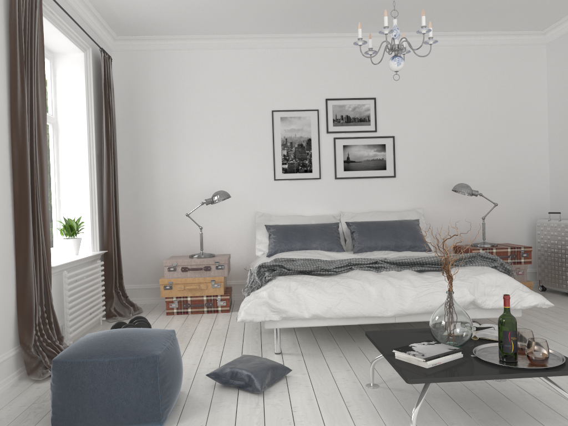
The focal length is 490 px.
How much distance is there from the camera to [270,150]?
5710 mm

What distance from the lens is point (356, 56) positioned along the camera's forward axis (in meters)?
5.76

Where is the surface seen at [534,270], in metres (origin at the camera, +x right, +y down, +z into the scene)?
(3.00, 0.69, 5.89)

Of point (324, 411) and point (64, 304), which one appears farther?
point (64, 304)

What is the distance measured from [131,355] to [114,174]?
3118 millimetres

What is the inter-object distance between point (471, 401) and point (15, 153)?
311 cm

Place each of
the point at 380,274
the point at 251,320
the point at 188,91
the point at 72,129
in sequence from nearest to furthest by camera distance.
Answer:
the point at 251,320
the point at 380,274
the point at 72,129
the point at 188,91

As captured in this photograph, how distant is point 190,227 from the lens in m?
5.67

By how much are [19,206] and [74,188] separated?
1.62 m

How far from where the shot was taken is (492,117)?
5.85 metres

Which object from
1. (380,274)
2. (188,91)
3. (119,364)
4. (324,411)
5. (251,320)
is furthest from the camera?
(188,91)

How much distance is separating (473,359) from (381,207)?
3.57m

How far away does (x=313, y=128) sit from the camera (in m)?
5.73

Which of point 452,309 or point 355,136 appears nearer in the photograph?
point 452,309

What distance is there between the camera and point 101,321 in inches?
183

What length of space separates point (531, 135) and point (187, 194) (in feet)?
13.6

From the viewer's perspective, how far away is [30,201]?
10.9 feet

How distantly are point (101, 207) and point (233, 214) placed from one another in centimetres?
144

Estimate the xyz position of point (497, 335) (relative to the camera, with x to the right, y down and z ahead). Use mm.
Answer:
(1121, 643, 2586)

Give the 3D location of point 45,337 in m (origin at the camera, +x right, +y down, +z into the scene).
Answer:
(-1.61, 0.84, 3.33)

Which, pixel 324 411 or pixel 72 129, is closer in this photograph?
pixel 324 411

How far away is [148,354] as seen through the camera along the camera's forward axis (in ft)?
7.81

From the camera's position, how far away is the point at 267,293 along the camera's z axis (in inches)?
135
